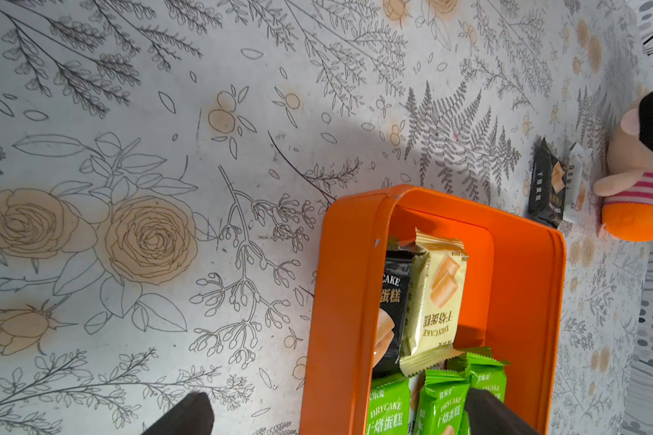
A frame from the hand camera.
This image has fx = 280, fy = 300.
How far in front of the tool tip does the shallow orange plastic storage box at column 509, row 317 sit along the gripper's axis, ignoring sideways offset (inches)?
5.3 inches.
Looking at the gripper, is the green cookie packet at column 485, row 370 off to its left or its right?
Right.
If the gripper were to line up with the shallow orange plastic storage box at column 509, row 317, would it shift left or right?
Right.
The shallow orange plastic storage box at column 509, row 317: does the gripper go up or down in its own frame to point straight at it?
Down.
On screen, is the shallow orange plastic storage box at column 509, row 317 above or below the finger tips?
Above.
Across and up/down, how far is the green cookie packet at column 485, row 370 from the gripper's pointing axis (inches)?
4.8 inches to the right, 3.7 inches down.
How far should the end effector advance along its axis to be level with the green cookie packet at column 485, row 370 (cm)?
9.3 centimetres.
